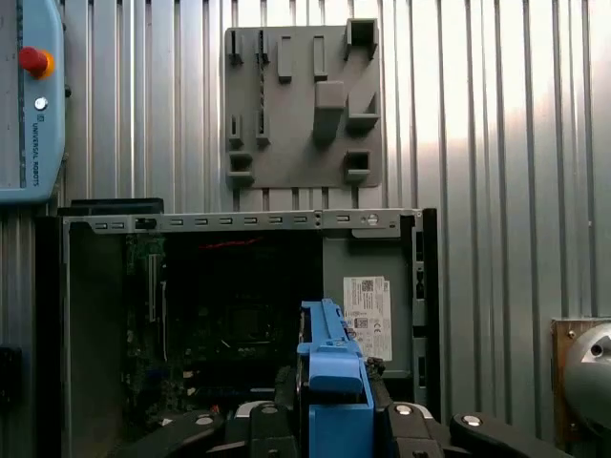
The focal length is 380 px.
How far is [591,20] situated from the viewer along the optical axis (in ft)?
1.662

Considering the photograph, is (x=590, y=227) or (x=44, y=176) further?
(x=590, y=227)

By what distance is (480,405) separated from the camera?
1.632ft

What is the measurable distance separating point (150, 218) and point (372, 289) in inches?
8.22

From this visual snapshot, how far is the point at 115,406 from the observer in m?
0.450

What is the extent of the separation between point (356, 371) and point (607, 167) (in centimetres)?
55.8

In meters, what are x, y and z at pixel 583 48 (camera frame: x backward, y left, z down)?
(-0.506, -0.377, -0.251)

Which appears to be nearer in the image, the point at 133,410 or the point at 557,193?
the point at 133,410

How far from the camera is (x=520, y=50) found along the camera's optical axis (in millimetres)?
506

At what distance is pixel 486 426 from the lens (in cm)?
10.2

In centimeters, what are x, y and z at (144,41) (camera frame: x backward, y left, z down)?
(-51.1, 22.0, -26.2)

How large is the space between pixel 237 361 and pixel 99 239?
222 millimetres

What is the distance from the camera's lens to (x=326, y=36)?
49.7cm

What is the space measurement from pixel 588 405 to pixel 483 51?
47.1 centimetres

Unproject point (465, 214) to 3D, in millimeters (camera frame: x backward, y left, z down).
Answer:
(-502, -213, -25)

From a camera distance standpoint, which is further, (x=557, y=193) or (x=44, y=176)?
(x=557, y=193)

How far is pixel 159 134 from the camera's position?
508 millimetres

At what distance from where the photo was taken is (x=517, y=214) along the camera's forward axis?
1.644 ft

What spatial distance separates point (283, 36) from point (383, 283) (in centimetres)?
35.0

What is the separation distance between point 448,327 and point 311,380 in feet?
1.400

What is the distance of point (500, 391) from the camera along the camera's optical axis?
1.632ft
